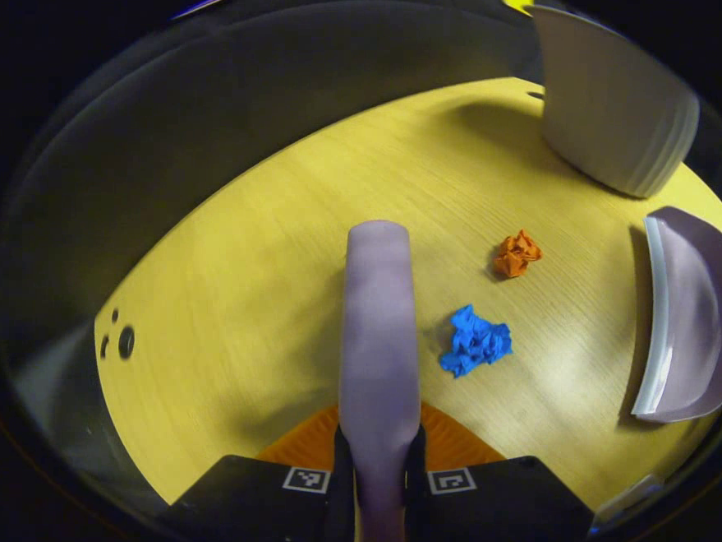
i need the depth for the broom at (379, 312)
roughly 115 mm

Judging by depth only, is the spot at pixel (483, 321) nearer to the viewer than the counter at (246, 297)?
yes

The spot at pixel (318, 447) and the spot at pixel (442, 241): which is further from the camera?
the spot at pixel (442, 241)

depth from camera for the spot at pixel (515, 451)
roughly 107 mm

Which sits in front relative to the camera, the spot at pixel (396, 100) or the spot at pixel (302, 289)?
the spot at pixel (302, 289)

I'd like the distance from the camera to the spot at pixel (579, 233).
roughly 171 mm

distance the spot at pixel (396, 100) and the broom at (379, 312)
roughly 437 mm

